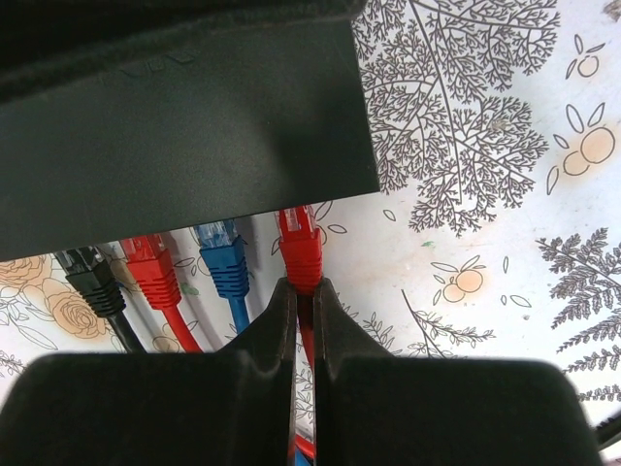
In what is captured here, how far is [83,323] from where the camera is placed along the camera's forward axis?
0.176 metres

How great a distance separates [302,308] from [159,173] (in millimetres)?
57

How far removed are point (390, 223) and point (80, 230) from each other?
0.105 m

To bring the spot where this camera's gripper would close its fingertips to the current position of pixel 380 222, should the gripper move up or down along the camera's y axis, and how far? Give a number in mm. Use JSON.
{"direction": "up", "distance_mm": 24}

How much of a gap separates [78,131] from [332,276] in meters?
0.097

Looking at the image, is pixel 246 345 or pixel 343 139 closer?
pixel 246 345

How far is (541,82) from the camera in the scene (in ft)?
0.368

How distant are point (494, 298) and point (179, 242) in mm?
124

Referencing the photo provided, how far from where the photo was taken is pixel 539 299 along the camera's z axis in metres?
0.144

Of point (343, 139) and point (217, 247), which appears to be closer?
point (343, 139)

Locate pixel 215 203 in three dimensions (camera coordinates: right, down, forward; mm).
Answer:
(-28, -10, 112)

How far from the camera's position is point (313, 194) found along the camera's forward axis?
109mm

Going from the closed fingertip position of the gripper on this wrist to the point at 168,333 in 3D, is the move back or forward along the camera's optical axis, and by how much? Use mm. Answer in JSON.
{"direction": "forward", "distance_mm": 24}

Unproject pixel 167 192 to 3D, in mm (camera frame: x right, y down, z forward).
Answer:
(-42, -13, 113)

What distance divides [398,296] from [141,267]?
0.097 m

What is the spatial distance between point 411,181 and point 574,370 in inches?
4.30

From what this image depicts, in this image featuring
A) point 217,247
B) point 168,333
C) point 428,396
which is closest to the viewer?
point 428,396

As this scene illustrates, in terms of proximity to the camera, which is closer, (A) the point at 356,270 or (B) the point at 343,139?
(B) the point at 343,139

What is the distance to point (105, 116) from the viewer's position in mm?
104

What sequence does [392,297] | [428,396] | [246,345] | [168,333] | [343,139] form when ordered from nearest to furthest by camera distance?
1. [428,396]
2. [246,345]
3. [343,139]
4. [392,297]
5. [168,333]

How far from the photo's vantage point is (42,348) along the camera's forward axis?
186 mm

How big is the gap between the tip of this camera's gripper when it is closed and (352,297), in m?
0.019

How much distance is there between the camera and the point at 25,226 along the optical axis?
0.124m

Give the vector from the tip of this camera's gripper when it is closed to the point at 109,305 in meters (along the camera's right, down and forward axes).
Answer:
(-0.078, 0.008, 0.000)

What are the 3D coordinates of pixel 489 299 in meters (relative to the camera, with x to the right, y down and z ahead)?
(0.069, 0.024, 0.146)

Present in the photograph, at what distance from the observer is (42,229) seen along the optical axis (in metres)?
0.123

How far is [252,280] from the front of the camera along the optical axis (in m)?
0.154
